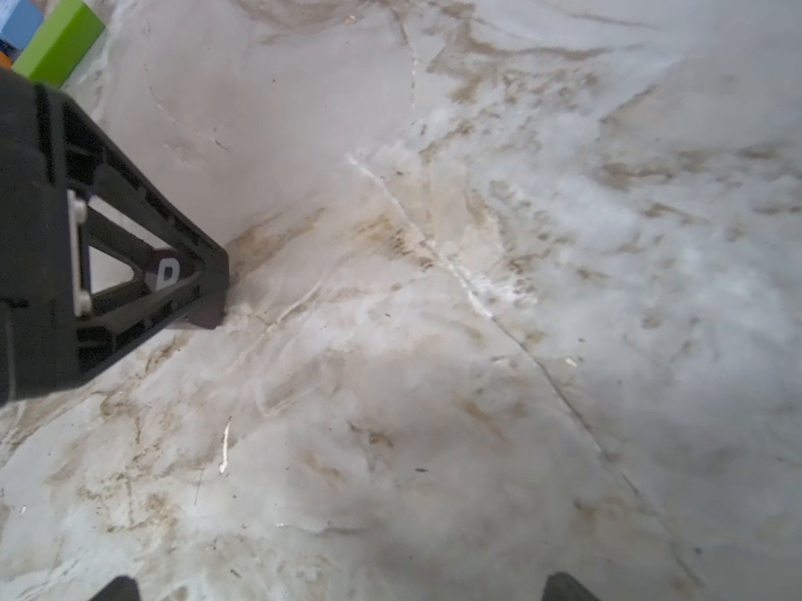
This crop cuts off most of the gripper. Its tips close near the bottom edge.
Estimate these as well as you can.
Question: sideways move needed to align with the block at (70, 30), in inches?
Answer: left 6.7 inches

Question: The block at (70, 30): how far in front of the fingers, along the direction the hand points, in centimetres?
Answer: approx. 24.8 centimetres

